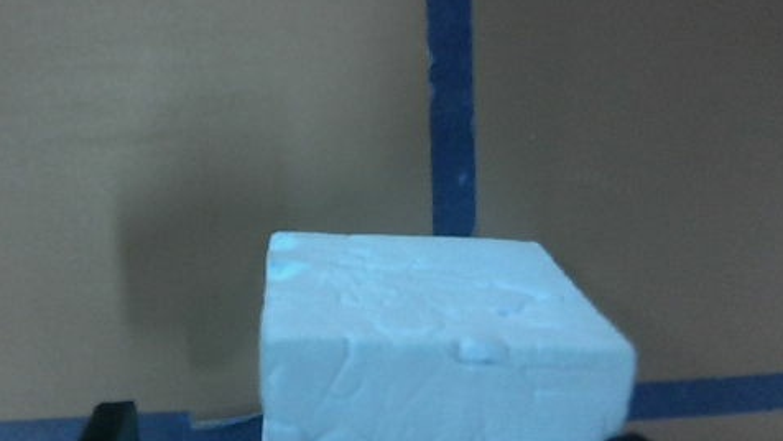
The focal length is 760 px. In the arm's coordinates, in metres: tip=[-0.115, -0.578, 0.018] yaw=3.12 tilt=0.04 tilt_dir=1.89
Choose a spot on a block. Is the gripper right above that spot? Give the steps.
Block: pixel (443, 385)
Spot straight below the gripper: (364, 414)
Error right in the image ≈ 0.009 m
Error up in the image ≈ 0.024 m
Image right, in the arm's axes = (cos(yaw), sin(yaw)) = (cos(3.12), sin(3.12)) = (-1.000, 0.022)
Image up, in the arm's axes = (-sin(yaw), cos(yaw)) = (-0.022, -1.000)
Move = error right * image right + error up * image up = 0.009 * (-1.000, 0.022) + 0.024 * (-0.022, -1.000) = (-0.010, -0.024) m
Target = tip + move = (-0.115, -0.578) + (-0.010, -0.024) = (-0.125, -0.602) m
Distance to move = sqrt((-0.010)^2 + (-0.024)^2) = 0.026 m
Lined up (within 0.02 m)? 0.026 >= 0.02, so no
